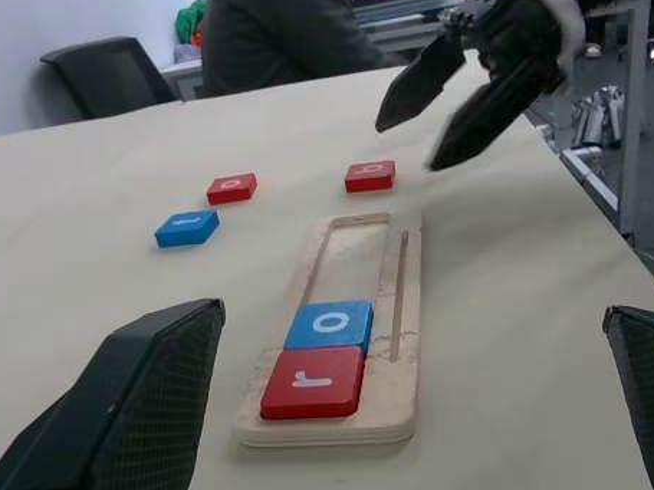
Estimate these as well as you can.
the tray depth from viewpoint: 31.9 cm
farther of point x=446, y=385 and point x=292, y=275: point x=292, y=275
